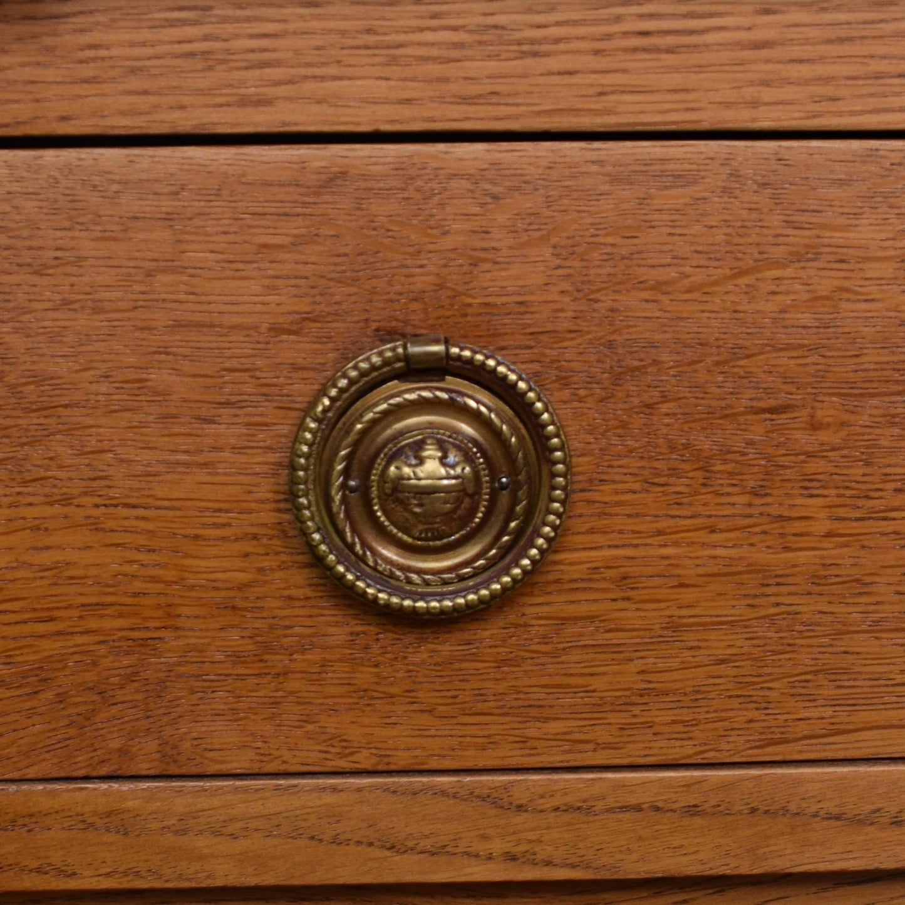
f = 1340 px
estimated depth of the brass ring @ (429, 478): 0.25 m
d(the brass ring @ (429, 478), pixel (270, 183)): 0.06 m
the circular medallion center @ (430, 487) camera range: 0.25 m
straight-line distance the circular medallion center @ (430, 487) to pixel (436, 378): 0.02 m
